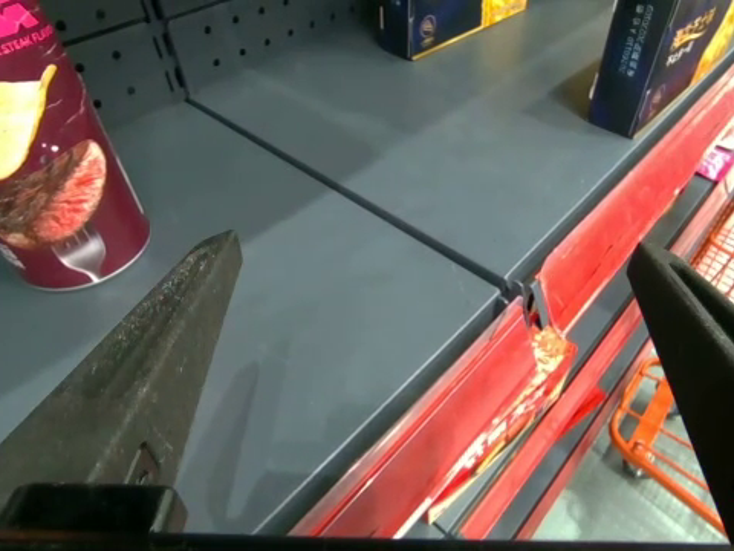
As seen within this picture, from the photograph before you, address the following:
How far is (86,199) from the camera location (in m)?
0.230

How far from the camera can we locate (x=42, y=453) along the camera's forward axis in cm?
7.1

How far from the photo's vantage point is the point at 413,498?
203 mm

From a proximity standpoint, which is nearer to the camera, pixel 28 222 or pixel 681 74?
pixel 28 222

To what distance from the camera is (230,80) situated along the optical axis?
0.392 m

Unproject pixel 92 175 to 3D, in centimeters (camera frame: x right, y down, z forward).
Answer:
(-12.1, -4.4, 22.7)

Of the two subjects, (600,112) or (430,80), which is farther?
(430,80)

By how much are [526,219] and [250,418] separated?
0.574 ft

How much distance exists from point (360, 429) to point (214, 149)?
21.8 cm

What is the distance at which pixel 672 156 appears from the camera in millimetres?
323

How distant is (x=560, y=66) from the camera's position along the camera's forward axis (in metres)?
0.385

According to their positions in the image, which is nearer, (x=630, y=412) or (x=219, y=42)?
(x=219, y=42)

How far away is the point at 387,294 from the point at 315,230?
60 mm

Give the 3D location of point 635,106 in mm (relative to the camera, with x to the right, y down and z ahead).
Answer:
(167, -105, 302)

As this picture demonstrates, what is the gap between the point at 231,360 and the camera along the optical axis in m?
0.220

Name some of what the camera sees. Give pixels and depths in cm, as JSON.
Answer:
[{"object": "shelf board", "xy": [363, 276], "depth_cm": 24.9}]

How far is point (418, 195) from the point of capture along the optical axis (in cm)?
28.9

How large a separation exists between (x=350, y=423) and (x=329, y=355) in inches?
1.31
